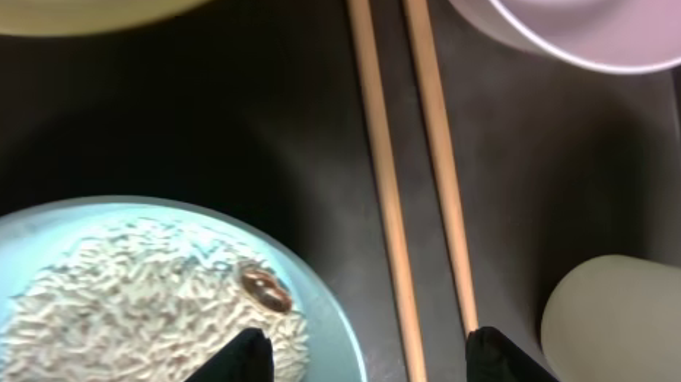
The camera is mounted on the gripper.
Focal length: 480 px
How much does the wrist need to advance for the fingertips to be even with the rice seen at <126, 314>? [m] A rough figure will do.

0.05 meters

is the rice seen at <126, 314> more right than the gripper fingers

no

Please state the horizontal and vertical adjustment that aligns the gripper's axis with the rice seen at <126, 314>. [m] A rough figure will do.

0.08 meters left / 0.03 meters down

